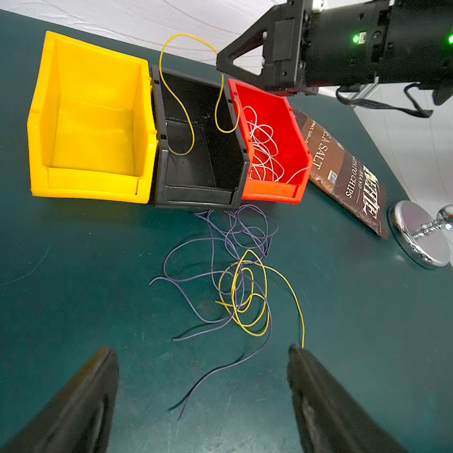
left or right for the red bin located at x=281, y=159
Right.
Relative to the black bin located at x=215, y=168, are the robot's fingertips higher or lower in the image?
Lower.
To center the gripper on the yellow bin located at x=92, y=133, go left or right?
Left.
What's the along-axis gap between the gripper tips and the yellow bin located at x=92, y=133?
29.7 centimetres.
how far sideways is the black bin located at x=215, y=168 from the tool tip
2.0 centimetres to the right.
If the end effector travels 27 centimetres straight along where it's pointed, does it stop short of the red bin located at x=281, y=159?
Yes.
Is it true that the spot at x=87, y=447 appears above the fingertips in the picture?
No.
